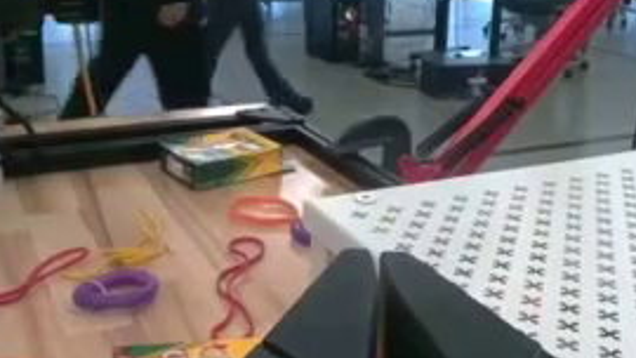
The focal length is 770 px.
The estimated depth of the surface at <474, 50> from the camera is 467.7cm.
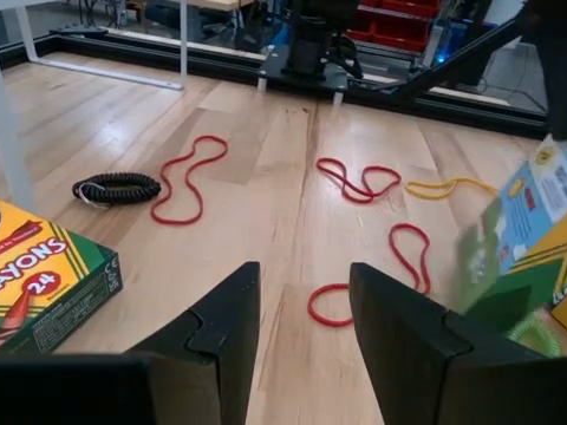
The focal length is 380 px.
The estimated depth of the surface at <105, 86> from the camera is 46.3cm.
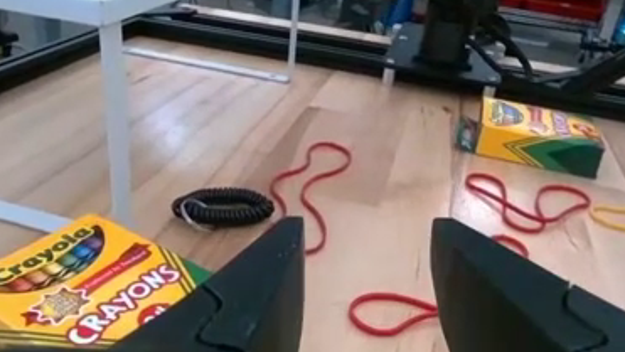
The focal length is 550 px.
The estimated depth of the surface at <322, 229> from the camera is 33.6cm.
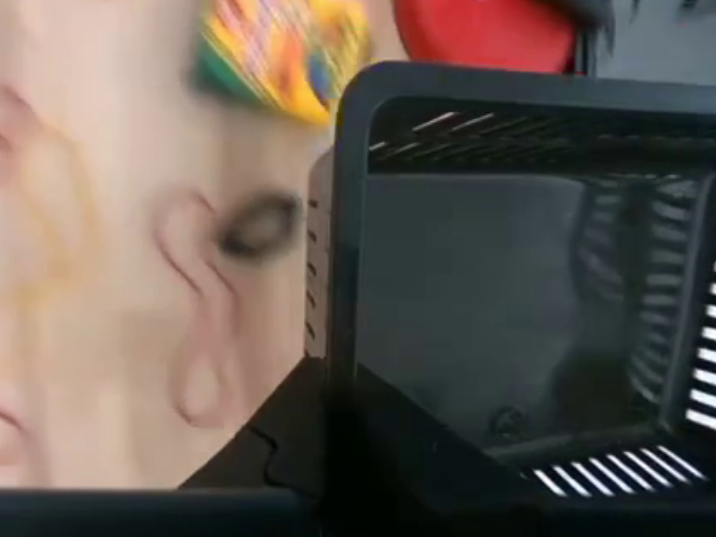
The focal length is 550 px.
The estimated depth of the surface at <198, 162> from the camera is 32.5cm.
